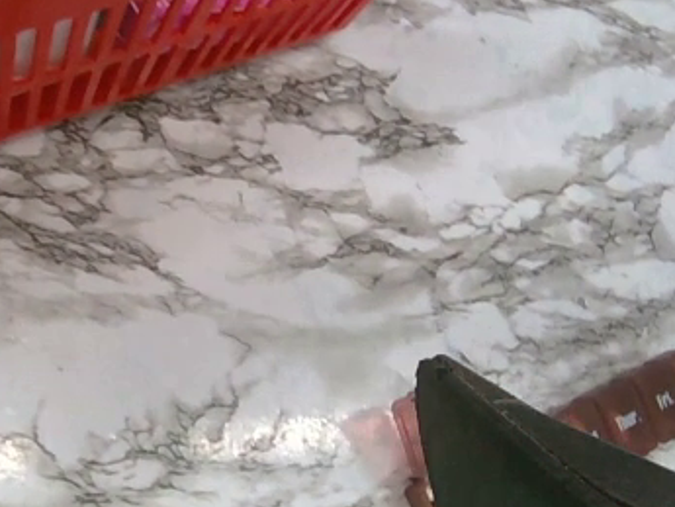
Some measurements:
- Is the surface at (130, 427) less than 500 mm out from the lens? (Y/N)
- Y
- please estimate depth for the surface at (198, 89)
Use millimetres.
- It's 419 mm away.
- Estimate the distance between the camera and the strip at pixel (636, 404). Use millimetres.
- About 428 mm from the camera.
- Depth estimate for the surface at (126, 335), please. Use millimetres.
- Close to 355 mm.
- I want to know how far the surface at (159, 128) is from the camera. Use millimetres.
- The camera is 400 mm from the surface at (159, 128).
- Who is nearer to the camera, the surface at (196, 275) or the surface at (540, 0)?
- It looks like the surface at (196, 275) is nearer.
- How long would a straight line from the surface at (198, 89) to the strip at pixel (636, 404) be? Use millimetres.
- roughly 290 mm
